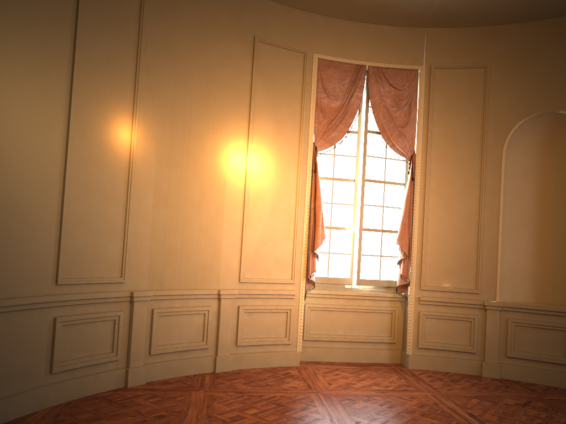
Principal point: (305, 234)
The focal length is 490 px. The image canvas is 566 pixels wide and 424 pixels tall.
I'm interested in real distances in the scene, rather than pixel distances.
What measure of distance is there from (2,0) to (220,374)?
3784mm

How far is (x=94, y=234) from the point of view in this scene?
4.27m

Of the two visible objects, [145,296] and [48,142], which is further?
[145,296]

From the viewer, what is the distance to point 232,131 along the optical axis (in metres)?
5.44

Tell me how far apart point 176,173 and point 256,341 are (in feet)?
6.83

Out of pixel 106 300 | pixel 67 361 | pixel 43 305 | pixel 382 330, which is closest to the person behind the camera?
pixel 43 305

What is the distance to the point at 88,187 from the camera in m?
4.19

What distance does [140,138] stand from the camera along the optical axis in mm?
4657

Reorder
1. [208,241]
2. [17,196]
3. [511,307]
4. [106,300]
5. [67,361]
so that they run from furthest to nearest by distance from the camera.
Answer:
[511,307] > [208,241] > [106,300] > [67,361] > [17,196]

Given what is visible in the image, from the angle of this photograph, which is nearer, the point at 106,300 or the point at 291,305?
the point at 106,300

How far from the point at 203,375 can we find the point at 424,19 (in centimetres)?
488

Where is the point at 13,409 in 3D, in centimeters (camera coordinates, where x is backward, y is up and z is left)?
(-357, -127, 213)

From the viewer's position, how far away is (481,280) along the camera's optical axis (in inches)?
232

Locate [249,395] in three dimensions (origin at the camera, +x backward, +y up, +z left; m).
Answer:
(-4.50, -1.48, 0.52)

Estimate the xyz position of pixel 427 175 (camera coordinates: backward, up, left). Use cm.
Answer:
(-607, 74, -151)

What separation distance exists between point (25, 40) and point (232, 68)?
2.28m

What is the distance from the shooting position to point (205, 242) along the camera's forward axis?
5244 mm

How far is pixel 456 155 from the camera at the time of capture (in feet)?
19.8

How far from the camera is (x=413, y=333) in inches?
237

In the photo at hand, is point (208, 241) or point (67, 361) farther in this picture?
point (208, 241)

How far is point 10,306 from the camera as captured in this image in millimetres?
3521

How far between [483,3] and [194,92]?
3387 millimetres

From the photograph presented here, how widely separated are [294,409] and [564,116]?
4.50 metres
